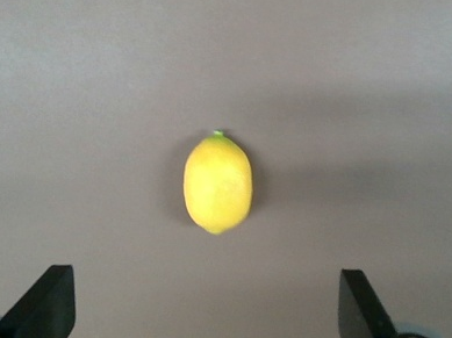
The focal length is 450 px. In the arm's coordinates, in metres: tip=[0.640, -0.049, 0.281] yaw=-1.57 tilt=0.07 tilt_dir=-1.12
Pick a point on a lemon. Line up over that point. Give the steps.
Lemon: at (217, 177)
Spot straight below the gripper: (207, 178)
Error right in the image ~ 0.009 m
Error up in the image ~ 0.000 m
Image right, in the arm's axes = (cos(yaw), sin(yaw)) = (cos(-1.57), sin(-1.57)) = (0.001, -1.000)
Image up, in the arm's axes = (-sin(yaw), cos(yaw)) = (1.000, 0.001)
Move = error right * image right + error up * image up = 0.009 * (0.001, -1.000) + 0.000 * (1.000, 0.001) = (0.000, -0.009) m
Target = tip + move = (0.640, -0.049) + (0.000, -0.009) = (0.640, -0.058) m
Length of the move = sqrt(0.000**2 + (-0.009)**2) = 0.009 m
Lined up before the move (within 0.02 m)? 0.009 < 0.02, so yes
